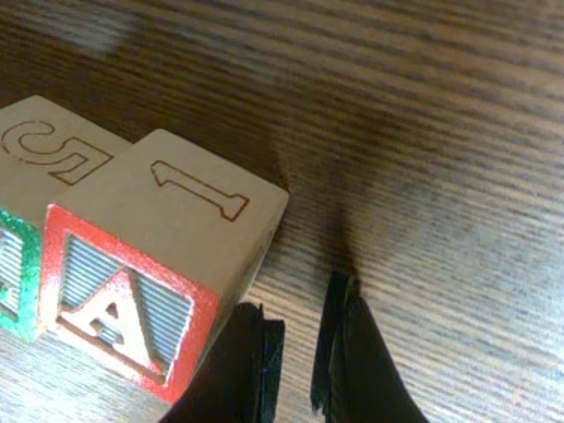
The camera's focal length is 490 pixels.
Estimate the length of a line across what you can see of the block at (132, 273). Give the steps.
True size ≈ 4.2 cm
Edge pixels: (86, 351), (205, 152)
Apparent size = √((205 − 86)² + (351 − 152)²) = 232 px
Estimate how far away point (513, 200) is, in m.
0.078
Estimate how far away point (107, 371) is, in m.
0.142
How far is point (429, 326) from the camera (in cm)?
9.4
